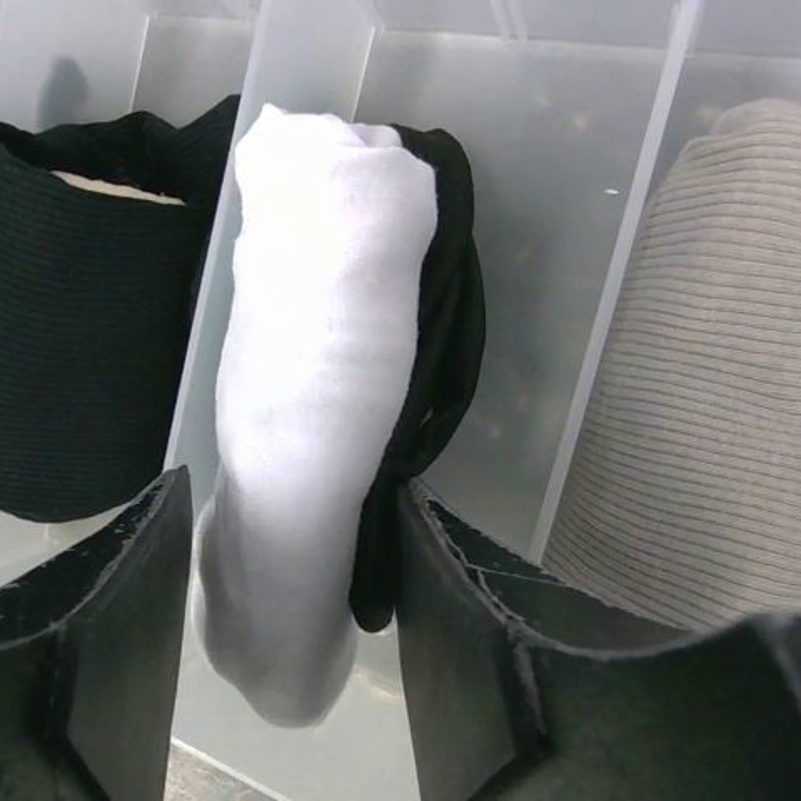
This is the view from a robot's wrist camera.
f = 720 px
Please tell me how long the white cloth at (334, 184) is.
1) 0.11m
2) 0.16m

1

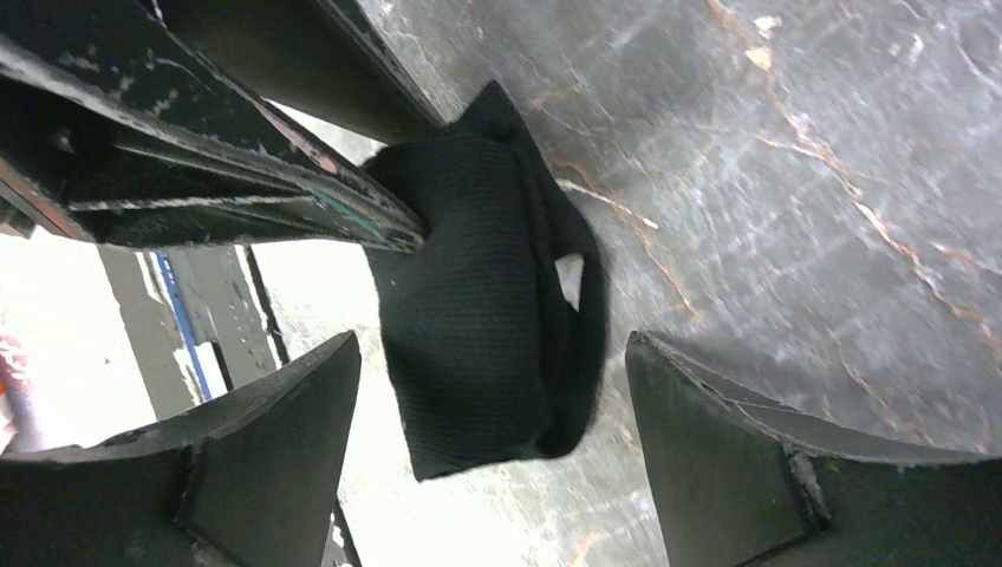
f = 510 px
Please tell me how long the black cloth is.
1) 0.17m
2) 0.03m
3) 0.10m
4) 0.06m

3

